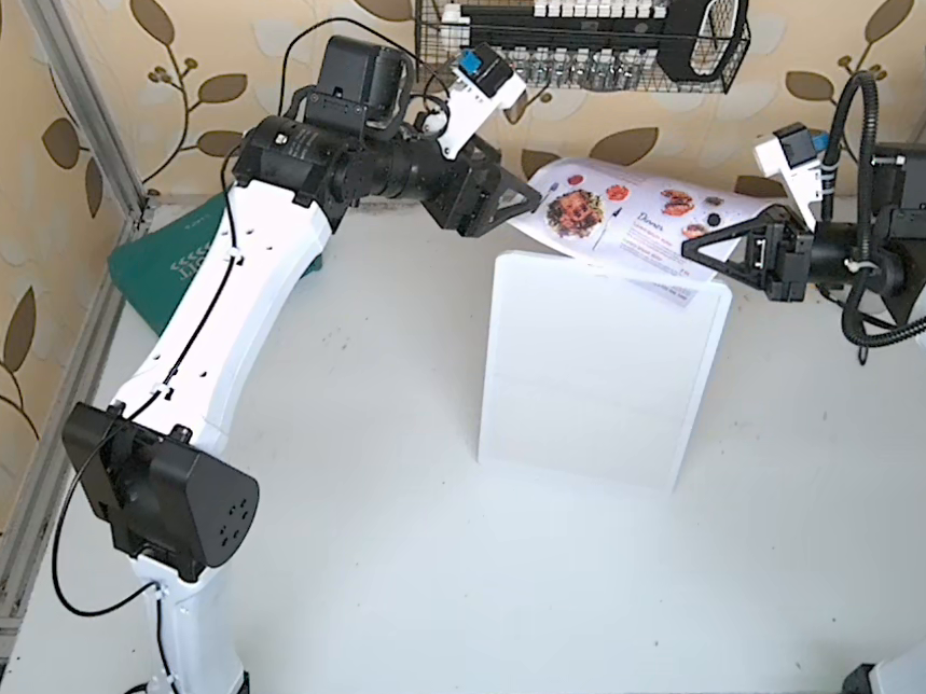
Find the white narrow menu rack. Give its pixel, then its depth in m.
(574, 346), 0.793 m
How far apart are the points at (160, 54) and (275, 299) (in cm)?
69.8
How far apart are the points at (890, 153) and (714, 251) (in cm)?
16.5
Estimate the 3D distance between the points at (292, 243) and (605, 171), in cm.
38.0
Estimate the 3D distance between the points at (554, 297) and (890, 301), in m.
0.289
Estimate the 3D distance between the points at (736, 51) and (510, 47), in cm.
24.8
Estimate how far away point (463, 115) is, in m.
0.657
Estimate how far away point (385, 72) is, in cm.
60.9
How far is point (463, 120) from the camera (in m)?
0.657
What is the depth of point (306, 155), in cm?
55.0
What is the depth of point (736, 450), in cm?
98.0
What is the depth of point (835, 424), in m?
0.990
